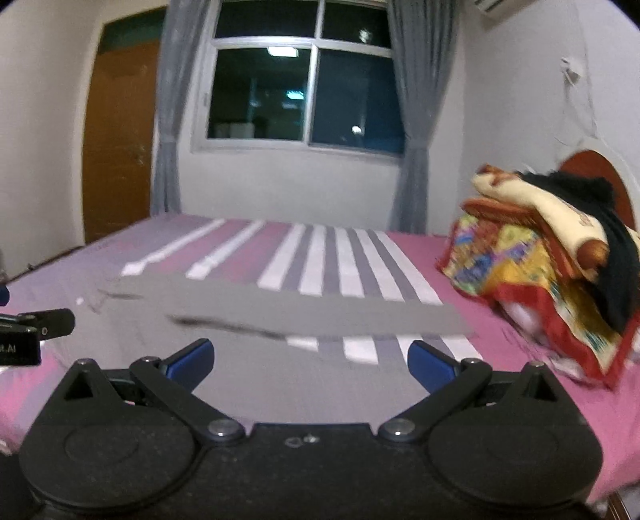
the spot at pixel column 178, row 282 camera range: 71 cm
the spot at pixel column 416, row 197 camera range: 217 cm
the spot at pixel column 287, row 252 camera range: 106 cm
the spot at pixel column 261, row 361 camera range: 47 cm
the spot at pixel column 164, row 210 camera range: 217 cm
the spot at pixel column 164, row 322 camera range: 52 cm
